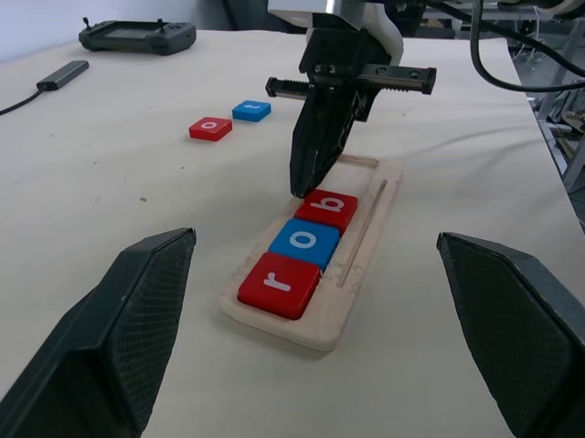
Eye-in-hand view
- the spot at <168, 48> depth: 58.1 centimeters.
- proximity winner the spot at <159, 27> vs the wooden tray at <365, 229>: The wooden tray at <365, 229>.
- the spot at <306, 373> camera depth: 16.0 centimeters.
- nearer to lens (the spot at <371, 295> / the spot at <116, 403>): The spot at <116, 403>.
